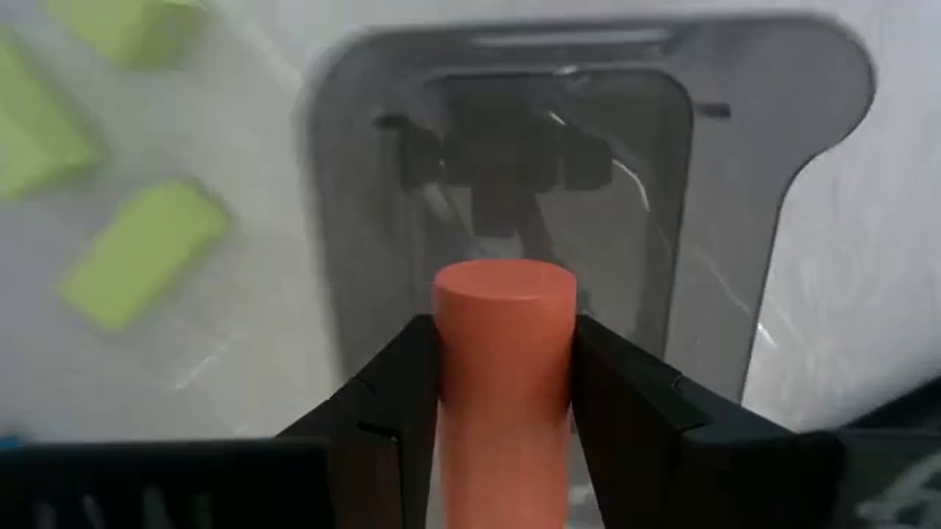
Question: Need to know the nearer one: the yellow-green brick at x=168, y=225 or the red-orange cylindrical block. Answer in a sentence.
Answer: The red-orange cylindrical block is nearer.

